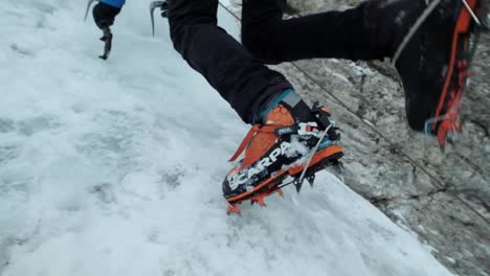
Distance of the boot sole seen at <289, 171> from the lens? 1.19 m from the camera.
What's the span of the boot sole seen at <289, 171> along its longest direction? About 0.29 m, I think.
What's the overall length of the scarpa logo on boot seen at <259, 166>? Best guess, 0.18 m.
